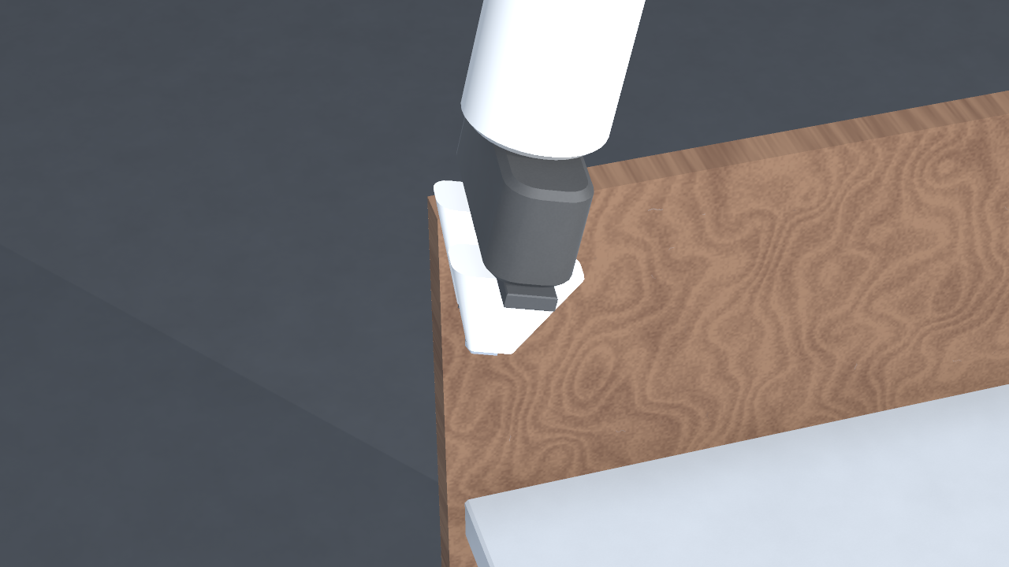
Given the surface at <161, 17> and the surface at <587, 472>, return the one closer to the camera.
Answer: surface at <587, 472>
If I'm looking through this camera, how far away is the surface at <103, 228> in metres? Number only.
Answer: 2.68
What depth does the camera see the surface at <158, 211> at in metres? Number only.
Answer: 2.71
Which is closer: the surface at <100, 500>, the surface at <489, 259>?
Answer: surface at <489, 259>
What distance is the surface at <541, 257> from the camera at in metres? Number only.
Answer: 0.75
